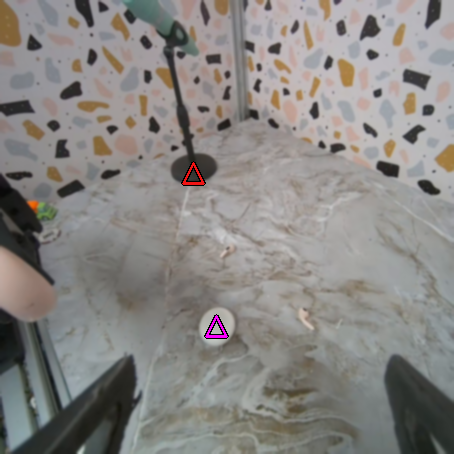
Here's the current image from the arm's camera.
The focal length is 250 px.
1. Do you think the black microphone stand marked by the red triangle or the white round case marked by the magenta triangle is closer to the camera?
the white round case
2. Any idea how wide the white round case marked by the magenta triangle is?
50 millimeters
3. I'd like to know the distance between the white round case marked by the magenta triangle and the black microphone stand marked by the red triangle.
391 millimeters
